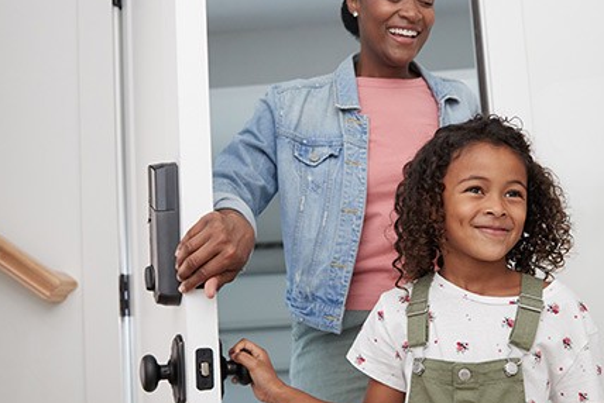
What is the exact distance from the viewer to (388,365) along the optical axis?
1.26 m

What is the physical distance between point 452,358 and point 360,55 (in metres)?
0.70

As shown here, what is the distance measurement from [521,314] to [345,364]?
39 centimetres

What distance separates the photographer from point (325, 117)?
162cm

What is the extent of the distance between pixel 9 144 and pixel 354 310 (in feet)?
3.25

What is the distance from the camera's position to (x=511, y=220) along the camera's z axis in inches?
48.9

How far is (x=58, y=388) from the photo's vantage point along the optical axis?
2062 mm

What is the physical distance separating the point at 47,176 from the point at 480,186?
116cm

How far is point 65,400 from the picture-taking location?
2056 millimetres

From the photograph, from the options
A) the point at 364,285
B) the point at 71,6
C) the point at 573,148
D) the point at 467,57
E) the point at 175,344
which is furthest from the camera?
the point at 467,57

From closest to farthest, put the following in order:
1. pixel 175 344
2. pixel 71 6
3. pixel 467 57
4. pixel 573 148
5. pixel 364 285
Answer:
pixel 175 344 → pixel 364 285 → pixel 573 148 → pixel 71 6 → pixel 467 57

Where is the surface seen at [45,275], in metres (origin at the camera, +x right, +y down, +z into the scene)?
(-0.51, 0.15, 1.99)

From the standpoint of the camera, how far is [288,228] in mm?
1608

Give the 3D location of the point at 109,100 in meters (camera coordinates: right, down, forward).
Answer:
(-0.41, -0.21, 2.14)

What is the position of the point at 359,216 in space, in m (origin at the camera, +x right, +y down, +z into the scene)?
(0.09, 0.02, 1.54)

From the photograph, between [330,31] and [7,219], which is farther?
[330,31]

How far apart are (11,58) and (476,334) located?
1361 mm

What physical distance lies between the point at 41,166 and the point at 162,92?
3.05ft

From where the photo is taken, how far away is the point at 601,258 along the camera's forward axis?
1.79 meters

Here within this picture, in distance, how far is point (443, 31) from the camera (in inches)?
135

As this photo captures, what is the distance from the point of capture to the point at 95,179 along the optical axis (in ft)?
6.93

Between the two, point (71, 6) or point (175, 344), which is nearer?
point (175, 344)

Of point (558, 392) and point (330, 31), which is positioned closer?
point (558, 392)
